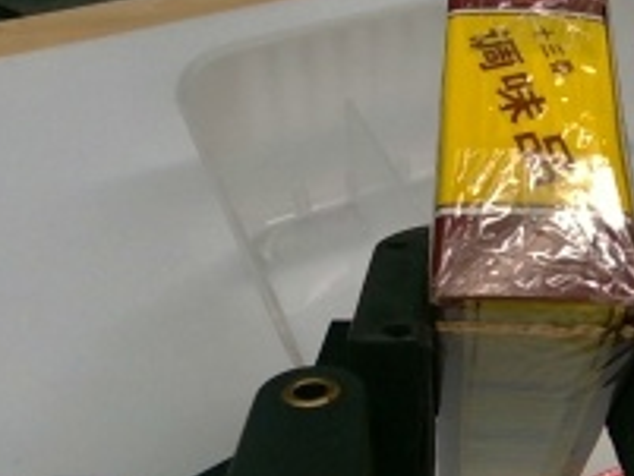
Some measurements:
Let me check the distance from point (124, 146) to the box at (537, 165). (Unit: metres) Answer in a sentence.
The distance separating point (124, 146) and the box at (537, 165) is roughly 0.303 metres.

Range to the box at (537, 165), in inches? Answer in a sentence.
From where the picture was taken, the box at (537, 165) is about 3.2 inches away.

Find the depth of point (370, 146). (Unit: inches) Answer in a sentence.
The estimated depth of point (370, 146) from the camera is 10.6 inches.

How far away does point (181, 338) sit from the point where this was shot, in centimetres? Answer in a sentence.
From the viewpoint of this photo, point (181, 338) is 28.8 centimetres away.

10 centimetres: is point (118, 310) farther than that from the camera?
yep

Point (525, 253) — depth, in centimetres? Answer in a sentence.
Point (525, 253) lies at roughly 7.5 centimetres from the camera.

